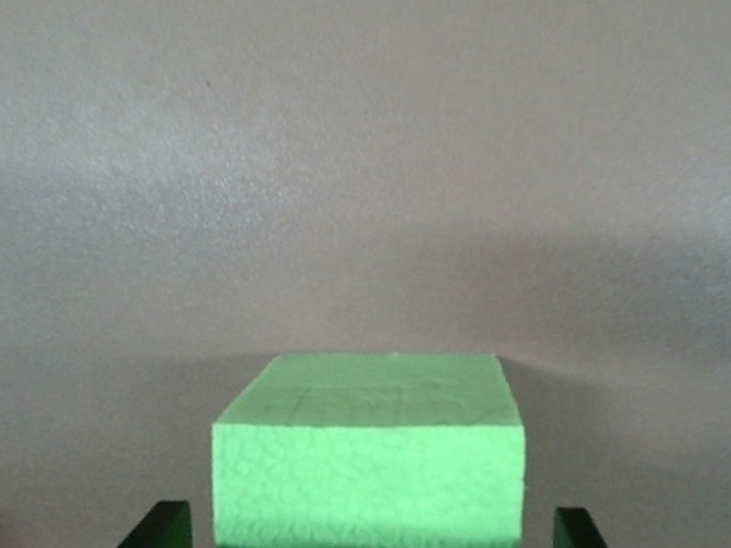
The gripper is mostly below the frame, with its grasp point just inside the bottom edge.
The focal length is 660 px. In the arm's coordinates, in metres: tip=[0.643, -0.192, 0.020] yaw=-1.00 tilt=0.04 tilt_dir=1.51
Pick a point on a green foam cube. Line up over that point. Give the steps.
Green foam cube: pixel (367, 531)
Going straight down, the gripper lands at: (372, 542)
Gap right in the image ≈ 0.003 m
Gap up in the image ≈ 0.018 m
Image right, in the arm's axes = (cos(yaw), sin(yaw)) = (cos(-1.00), sin(-1.00)) = (0.540, -0.841)
Image up, in the arm's axes = (-sin(yaw), cos(yaw)) = (0.841, 0.540)
Move = gap right × image right + gap up × image up = 0.003 × (0.540, -0.841) + 0.018 × (0.841, 0.540) = (0.017, 0.007) m
New position = tip + move = (0.643, -0.192) + (0.017, 0.007) = (0.660, -0.185) m
Length of the move = √(0.017² + 0.007²) = 0.018 m
Already lined up (within 0.02 m)? 0.018 < 0.02, so yes
